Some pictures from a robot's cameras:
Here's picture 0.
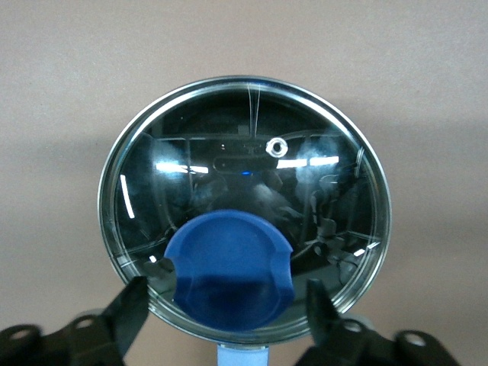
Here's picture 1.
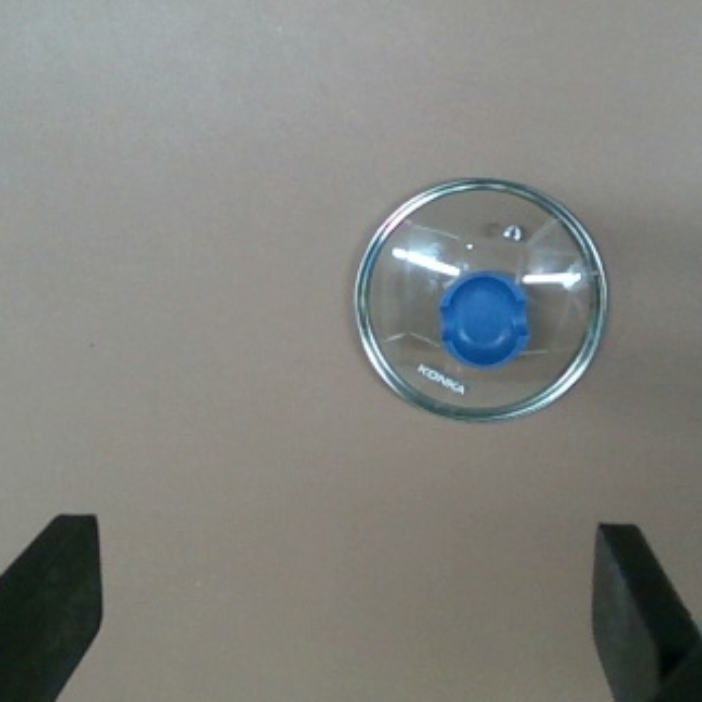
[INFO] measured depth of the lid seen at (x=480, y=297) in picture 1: 53 centimetres
